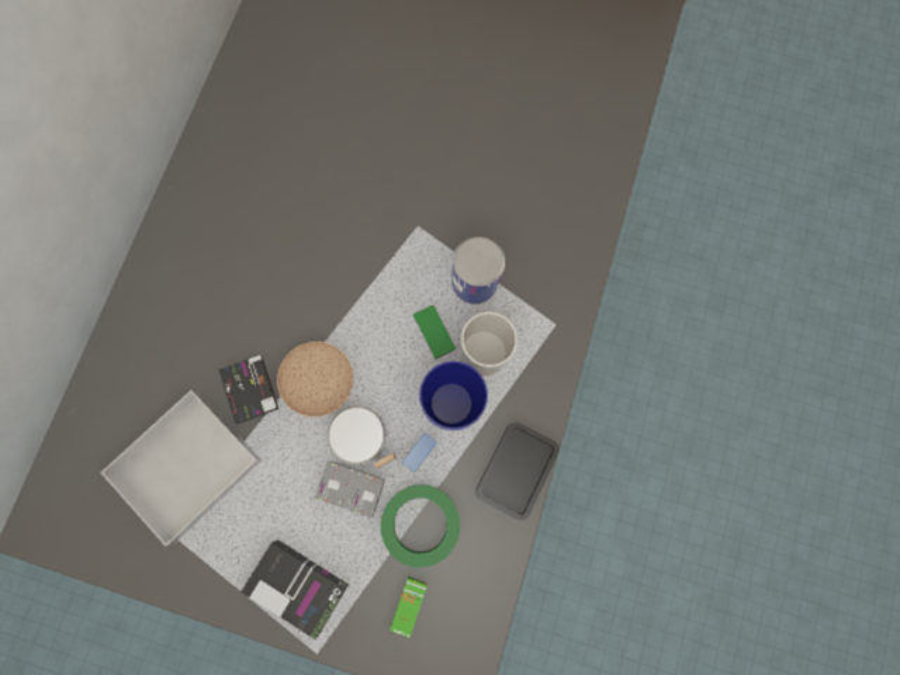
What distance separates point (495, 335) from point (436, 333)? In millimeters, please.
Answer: 92 mm
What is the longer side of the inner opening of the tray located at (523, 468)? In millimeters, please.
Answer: 111 mm
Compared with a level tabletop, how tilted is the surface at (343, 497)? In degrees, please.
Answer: 0°
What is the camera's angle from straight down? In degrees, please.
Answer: 12°
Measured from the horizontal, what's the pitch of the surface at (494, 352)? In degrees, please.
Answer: 0°
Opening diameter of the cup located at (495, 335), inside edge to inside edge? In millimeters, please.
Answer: 72 mm
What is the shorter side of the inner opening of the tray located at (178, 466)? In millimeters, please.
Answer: 138 mm
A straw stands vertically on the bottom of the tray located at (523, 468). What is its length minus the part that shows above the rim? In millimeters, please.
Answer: 14 mm
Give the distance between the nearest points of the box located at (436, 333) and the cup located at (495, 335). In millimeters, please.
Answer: 7 mm
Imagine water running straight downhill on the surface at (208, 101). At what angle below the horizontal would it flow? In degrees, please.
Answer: 0°
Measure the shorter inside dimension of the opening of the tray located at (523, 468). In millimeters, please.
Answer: 68 mm
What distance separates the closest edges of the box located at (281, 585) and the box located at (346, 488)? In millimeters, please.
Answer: 78 mm
